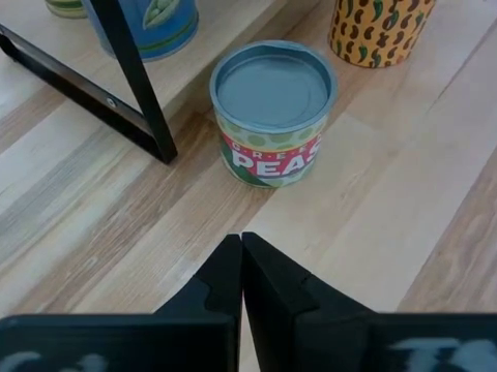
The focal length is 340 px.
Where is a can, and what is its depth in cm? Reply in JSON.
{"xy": [272, 82], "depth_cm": 18.0}
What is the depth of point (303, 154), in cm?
18.1
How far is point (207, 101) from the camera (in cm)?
24.3
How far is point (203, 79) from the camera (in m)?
0.205
